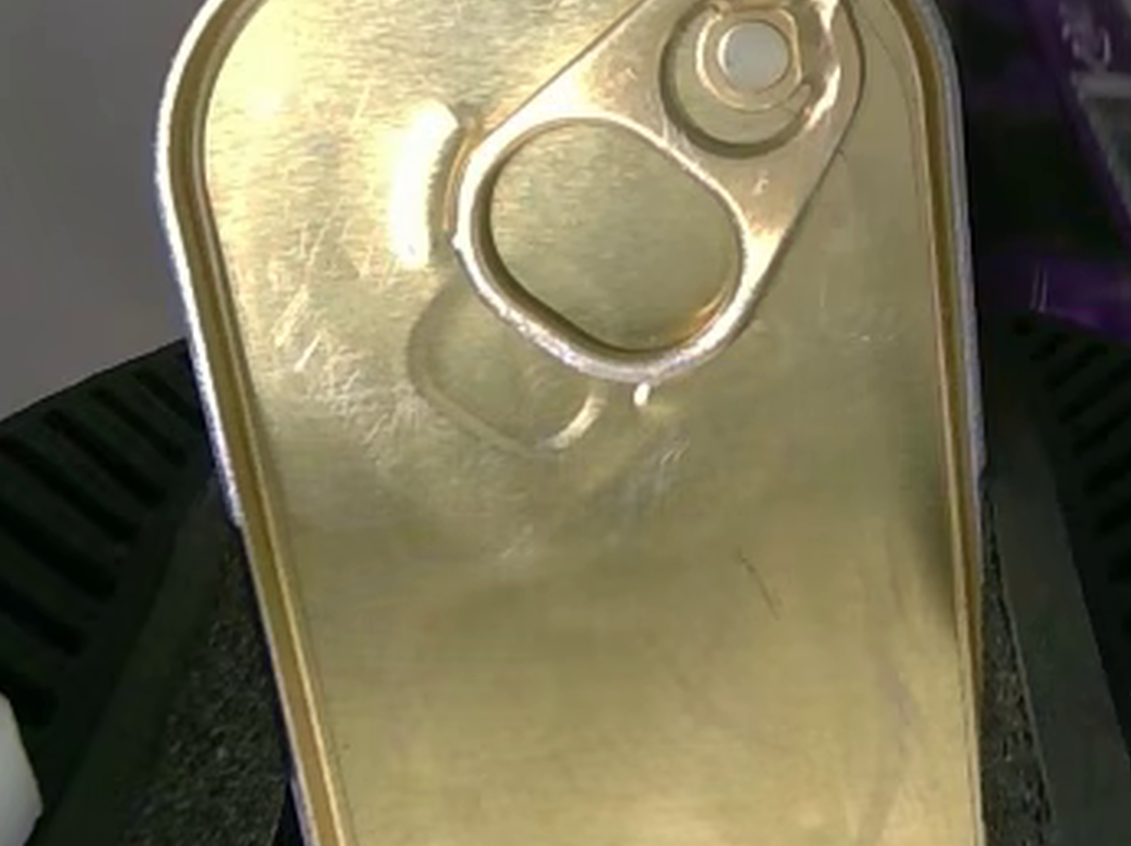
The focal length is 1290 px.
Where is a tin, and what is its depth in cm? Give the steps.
Position in the image: (678, 661)
Edges: (236, 500), (972, 437)
Size in the image = √((972 − 236)² + (500 − 437)²) = 739 px
Real size ≈ 5.2 cm
Depth = focal length × real size ÷ size in the image = 1290 × 5.2 ÷ 739 = 9.1 cm
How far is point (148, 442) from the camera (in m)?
0.10
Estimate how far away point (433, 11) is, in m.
0.09
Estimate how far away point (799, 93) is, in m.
0.09
